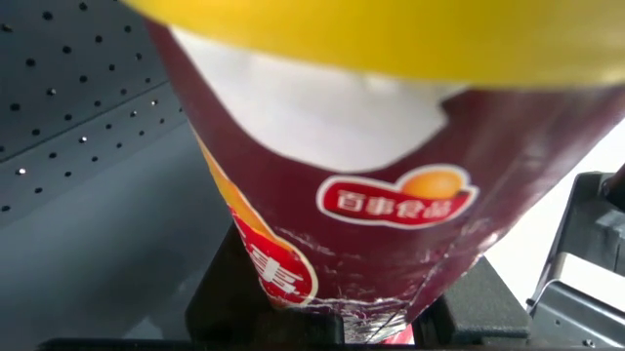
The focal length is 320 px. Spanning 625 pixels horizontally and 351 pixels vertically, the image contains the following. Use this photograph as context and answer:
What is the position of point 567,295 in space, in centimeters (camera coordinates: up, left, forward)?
(-15.2, -33.0, 40.1)

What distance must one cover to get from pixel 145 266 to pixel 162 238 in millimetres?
23

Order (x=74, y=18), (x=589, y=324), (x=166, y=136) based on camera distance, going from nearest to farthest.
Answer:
1. (x=74, y=18)
2. (x=166, y=136)
3. (x=589, y=324)

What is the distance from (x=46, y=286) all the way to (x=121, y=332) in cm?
5.6

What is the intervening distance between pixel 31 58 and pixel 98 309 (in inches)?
6.08

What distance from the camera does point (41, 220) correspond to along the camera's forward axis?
8.59 inches

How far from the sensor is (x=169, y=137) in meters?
0.280

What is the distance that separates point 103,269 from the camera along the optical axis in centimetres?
21.2

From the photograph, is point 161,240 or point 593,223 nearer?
point 161,240

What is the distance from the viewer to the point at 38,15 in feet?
0.548

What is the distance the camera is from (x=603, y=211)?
494mm

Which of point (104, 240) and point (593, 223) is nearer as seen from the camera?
point (104, 240)

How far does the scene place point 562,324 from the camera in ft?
1.324

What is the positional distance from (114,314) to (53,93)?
144 mm

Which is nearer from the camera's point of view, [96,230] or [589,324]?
[96,230]

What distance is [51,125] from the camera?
200 millimetres

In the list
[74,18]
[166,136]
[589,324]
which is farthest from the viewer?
[589,324]

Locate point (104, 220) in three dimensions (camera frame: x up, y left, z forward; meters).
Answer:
(-0.031, 0.151, 0.229)

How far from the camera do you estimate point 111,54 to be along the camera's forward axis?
208 mm

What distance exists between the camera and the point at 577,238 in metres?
0.459

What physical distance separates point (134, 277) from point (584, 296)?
19.83 inches

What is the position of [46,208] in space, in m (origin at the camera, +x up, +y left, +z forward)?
(-0.021, 0.186, 0.221)

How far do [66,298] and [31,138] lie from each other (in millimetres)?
103
